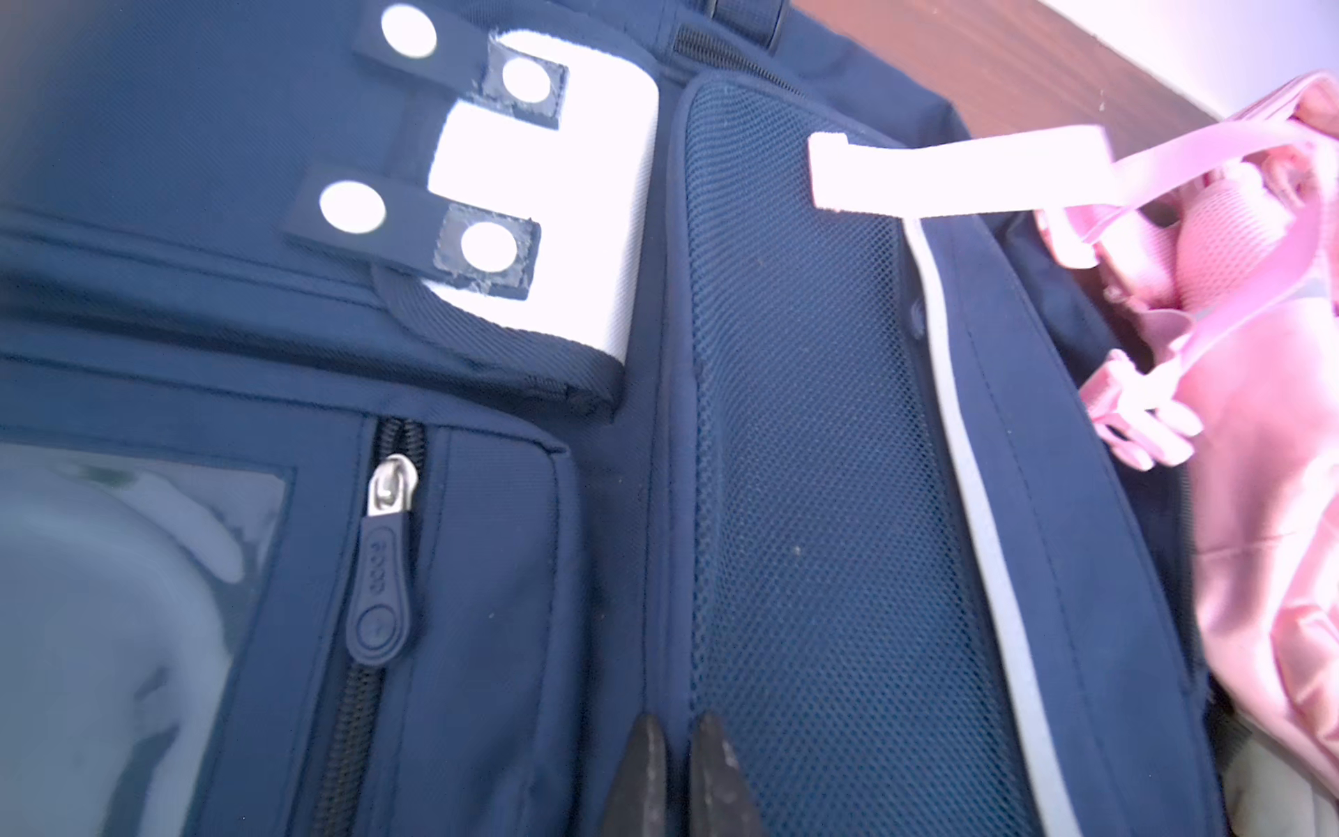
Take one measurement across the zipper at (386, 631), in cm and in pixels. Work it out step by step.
True size ~ 1.3 cm
Opposite edges: (345, 625), (409, 635)
Size in the image = sqrt((409 - 345)**2 + (635 - 625)**2) = 65 px
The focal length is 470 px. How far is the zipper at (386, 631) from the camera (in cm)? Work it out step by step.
Distance = focal length * true size / size in the image = 470 * 1.3 / 65 = 9.4 cm
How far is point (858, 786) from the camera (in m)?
0.092
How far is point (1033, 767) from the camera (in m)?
0.099
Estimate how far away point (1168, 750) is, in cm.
11.4
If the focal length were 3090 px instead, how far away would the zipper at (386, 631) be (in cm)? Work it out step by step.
Distance = focal length * true size / size in the image = 3090 * 1.3 / 65 = 61.8 cm
